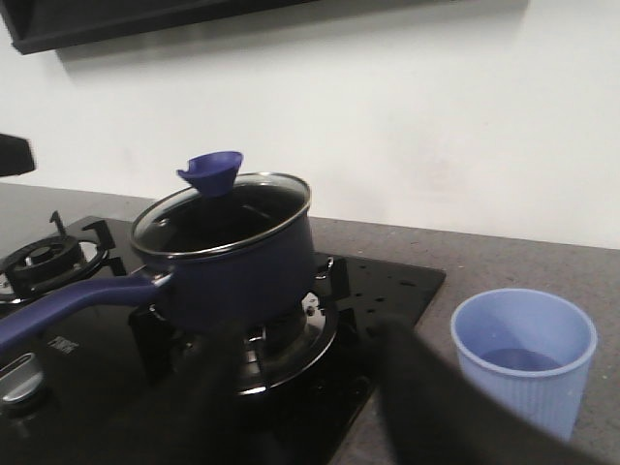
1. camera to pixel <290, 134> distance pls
27.5 inches
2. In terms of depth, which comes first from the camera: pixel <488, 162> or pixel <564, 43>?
pixel <564, 43>
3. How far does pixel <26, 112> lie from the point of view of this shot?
41.1 inches
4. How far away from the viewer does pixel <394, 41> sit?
22.1 inches
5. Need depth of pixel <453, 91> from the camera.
21.8 inches
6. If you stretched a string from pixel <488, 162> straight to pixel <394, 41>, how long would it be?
7.1 inches
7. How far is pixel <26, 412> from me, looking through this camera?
18.2 inches
